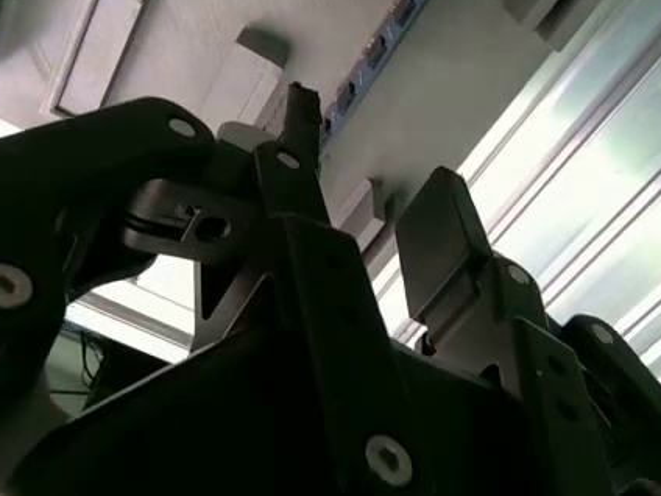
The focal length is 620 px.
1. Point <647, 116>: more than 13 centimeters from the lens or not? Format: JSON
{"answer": true}
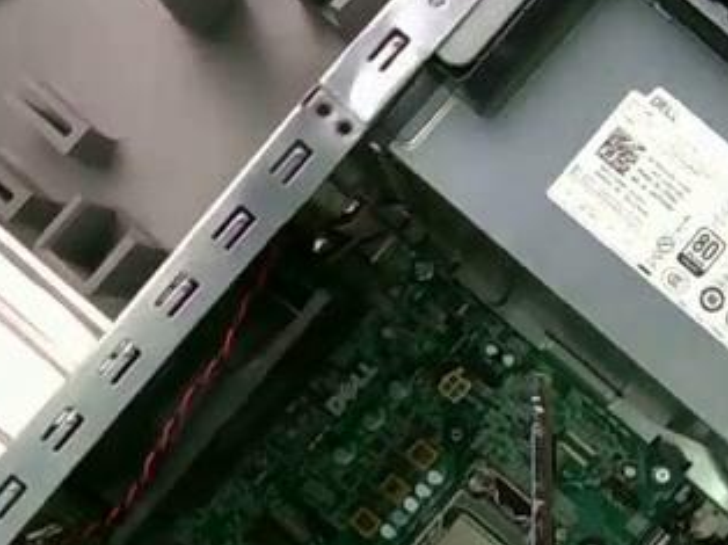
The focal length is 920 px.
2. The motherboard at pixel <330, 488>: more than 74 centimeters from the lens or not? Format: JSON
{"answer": false}
